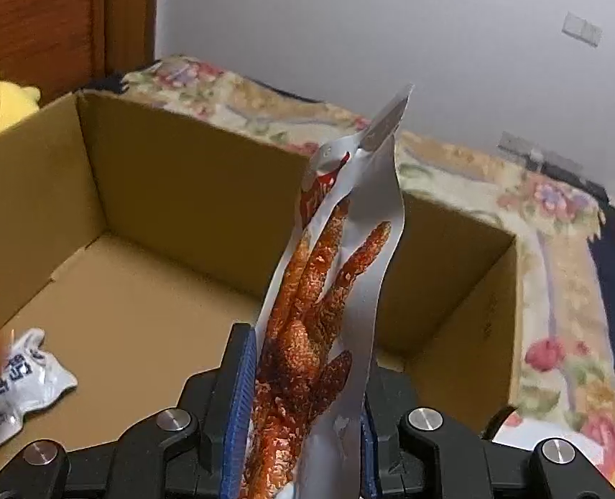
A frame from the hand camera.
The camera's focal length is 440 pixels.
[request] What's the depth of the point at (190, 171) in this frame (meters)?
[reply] roughly 0.276 m
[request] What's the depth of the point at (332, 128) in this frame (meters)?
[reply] roughly 1.141 m
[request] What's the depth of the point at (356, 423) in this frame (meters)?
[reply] roughly 0.091 m
